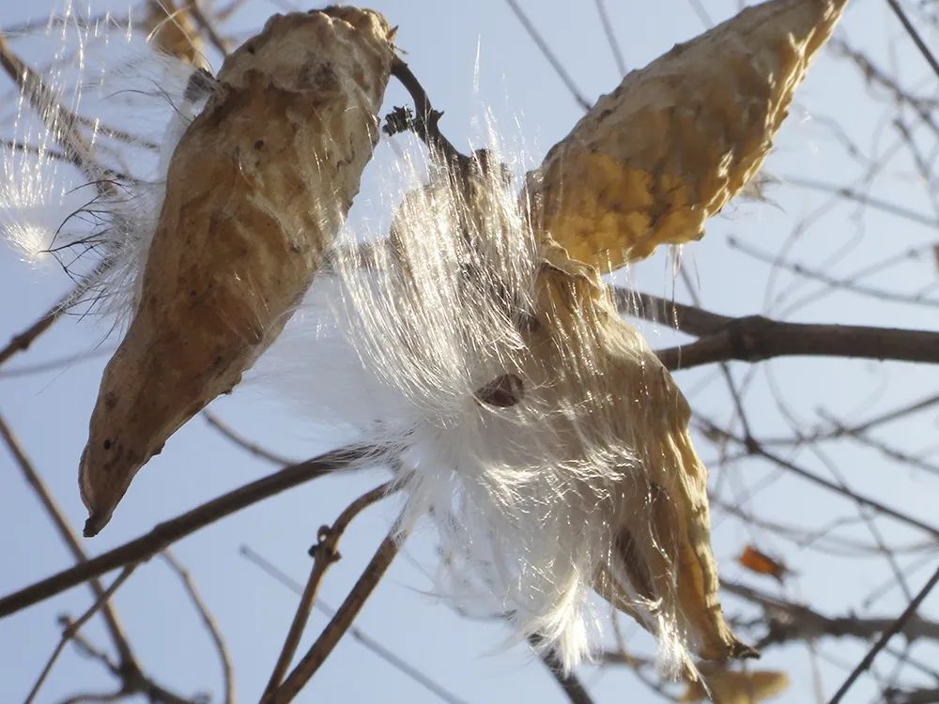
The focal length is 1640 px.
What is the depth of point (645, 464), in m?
0.270
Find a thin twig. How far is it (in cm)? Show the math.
Location: (423, 117)
Endpoints: (392, 60), (453, 165)
Size in the image = √((453 - 392)² + (165 - 60)²) = 121 px
Physical size ≈ 2.1 cm
Distance = focal length · physical size / size in the image = 1640 · 2.1 / 121 = 28.5 cm
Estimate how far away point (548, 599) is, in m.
0.290
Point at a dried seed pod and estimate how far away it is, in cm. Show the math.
Location: (648, 457)
Endpoints: (554, 251), (704, 656)
Size in the image = √((704 - 554)² + (656 - 251)²) = 432 px
Physical size ≈ 7.2 cm
Distance = focal length · physical size / size in the image = 1640 · 7.2 / 432 = 27.3 cm
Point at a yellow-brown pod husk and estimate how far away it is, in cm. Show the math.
Location: (238, 229)
Endpoints: (87, 533), (350, 7)
Size in the image = √((350 - 87)² + (533 - 7)²) = 588 px
Physical size ≈ 8.9 cm
Distance = focal length · physical size / size in the image = 1640 · 8.9 / 588 = 24.8 cm
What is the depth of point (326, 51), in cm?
26.3
